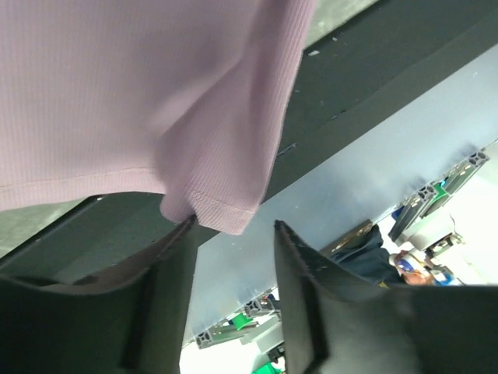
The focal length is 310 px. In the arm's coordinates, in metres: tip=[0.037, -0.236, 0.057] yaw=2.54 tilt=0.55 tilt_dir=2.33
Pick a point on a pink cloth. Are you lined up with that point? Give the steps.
Pink cloth: at (159, 97)
Where the gripper would land: (227, 211)
Error right in the picture ≈ -0.008 m
Error up in the picture ≈ 0.045 m
Picture right, in the arm's axes = (cos(yaw), sin(yaw)) = (cos(2.54), sin(2.54)) = (-0.824, 0.566)
Picture up, in the arm's axes = (-sin(yaw), cos(yaw)) = (-0.566, -0.824)
Move = error right × picture right + error up × picture up = -0.008 × (-0.824, 0.566) + 0.045 × (-0.566, -0.824) = (-0.019, -0.042) m
Goal = tip + move = (0.037, -0.236) + (-0.019, -0.042) = (0.018, -0.278) m
Length of the move = √((-0.019)² + (-0.042)²) = 0.046 m
Lined up (within 0.02 m)? 0.046 ≥ 0.02, so no
